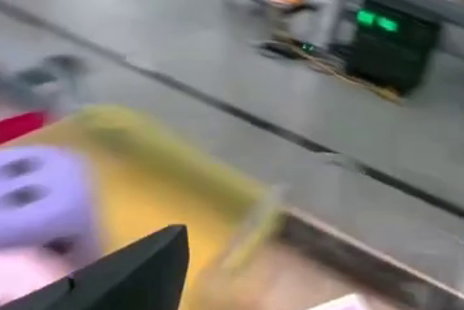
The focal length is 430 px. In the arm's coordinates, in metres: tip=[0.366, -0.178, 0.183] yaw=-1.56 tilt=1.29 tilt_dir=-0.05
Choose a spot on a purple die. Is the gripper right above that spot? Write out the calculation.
Purple die: pixel (13, 199)
Where the gripper would land: below the picture
Error right in the picture ~ -0.155 m
Error up in the picture ~ 0.109 m
Picture right, in the arm's axes = (cos(yaw), sin(yaw)) = (cos(-1.56), sin(-1.56)) = (0.011, -1.000)
Picture up, in the arm's axes = (-sin(yaw), cos(yaw)) = (1.000, 0.011)
Move = error right * picture right + error up * picture up = -0.155 * (0.011, -1.000) + 0.109 * (1.000, 0.011) = (0.107, 0.156) m
Goal = tip + move = (0.366, -0.178) + (0.107, 0.156) = (0.473, -0.022) m
Length of the move = sqrt(0.107**2 + 0.156**2) = 0.189 m
Lined up (within 0.02 m)? 0.189 >= 0.02, so no
